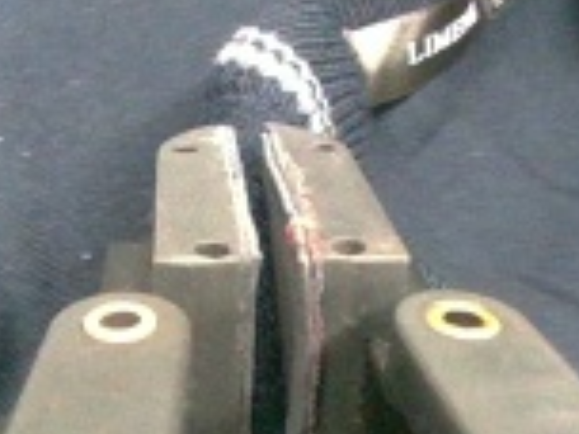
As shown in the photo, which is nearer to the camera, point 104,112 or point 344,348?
point 344,348

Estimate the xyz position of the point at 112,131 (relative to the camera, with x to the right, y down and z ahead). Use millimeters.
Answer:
(-38, -18, 175)

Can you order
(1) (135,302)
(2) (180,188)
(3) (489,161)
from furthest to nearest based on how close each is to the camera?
(3) (489,161) > (2) (180,188) > (1) (135,302)

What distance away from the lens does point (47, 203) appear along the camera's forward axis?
0.160m

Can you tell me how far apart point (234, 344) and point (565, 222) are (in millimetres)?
126

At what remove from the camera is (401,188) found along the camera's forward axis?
0.186 m

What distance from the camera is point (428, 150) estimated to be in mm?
195

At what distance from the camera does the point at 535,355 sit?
0.247ft

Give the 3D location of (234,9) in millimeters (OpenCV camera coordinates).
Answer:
(-14, -52, 208)

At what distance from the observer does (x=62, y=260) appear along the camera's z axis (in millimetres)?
153

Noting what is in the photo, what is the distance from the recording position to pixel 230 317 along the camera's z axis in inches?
3.49

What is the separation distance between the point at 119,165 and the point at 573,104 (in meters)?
0.118

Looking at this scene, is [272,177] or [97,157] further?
[97,157]

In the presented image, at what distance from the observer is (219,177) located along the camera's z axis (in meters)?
0.106

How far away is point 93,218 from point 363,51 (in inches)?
2.47

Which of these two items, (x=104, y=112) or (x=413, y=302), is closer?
(x=413, y=302)

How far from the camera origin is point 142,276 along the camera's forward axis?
98mm

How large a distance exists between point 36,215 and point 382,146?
3.04 inches

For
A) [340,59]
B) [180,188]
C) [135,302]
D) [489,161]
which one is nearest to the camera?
[135,302]

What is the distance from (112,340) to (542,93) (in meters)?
0.168

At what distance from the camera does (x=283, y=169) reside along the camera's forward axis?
4.31 inches

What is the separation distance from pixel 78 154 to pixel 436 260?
0.256 feet

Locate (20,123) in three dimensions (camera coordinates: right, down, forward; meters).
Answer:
(-0.057, -0.020, 0.169)
